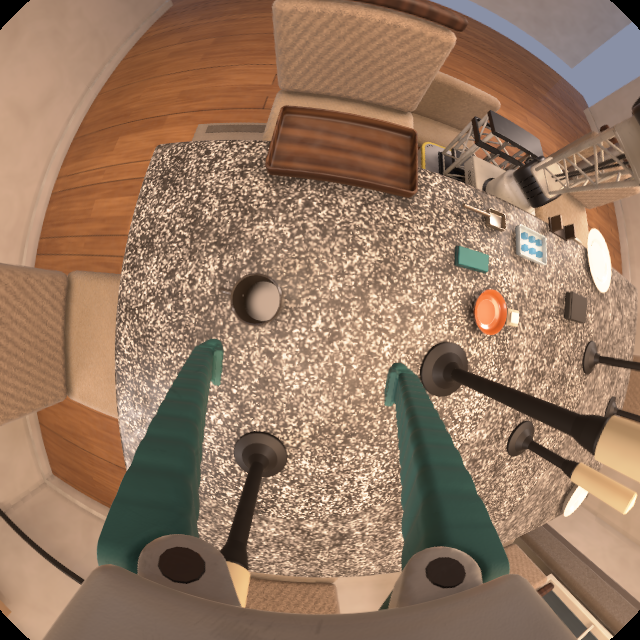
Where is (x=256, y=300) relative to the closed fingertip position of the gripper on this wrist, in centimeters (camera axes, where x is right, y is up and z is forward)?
(-11.2, 9.9, 22.1)

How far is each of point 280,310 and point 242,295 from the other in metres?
0.10

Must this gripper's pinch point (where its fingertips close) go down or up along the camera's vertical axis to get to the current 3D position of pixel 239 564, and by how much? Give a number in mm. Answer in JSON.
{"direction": "down", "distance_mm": 246}

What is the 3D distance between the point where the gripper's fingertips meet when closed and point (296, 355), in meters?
0.24

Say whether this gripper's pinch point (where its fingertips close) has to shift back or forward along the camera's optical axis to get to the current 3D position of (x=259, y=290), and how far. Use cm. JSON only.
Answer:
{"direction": "forward", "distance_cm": 22.1}

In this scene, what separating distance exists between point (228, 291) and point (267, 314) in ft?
0.34

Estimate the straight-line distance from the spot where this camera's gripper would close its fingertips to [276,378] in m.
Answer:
0.26

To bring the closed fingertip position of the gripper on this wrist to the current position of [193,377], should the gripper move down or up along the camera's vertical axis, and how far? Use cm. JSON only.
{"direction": "up", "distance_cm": 2.1}

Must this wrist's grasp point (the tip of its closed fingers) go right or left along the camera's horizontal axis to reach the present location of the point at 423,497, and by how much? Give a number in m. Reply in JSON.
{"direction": "right", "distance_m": 0.053}

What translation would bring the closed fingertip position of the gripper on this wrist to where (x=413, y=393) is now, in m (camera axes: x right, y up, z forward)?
(0.092, 0.001, -0.104)

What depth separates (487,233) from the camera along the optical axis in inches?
21.79

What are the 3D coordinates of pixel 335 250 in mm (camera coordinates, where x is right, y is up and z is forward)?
(32, 145, 530)

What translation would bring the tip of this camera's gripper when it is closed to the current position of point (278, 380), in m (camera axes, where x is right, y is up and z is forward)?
(-0.070, -0.067, 0.236)

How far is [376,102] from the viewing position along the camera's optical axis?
2.409 feet

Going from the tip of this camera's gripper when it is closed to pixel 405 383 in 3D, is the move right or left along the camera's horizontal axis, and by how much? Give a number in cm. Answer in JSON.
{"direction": "right", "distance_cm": 9.7}

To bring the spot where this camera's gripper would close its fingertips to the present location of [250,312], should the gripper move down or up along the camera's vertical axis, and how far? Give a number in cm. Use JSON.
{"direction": "up", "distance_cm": 7.5}

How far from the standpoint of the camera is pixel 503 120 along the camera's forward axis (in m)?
0.60

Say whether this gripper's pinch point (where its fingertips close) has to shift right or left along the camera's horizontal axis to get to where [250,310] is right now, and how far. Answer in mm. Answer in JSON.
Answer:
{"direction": "left", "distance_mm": 124}

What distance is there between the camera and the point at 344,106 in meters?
0.76

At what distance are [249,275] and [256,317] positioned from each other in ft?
0.37
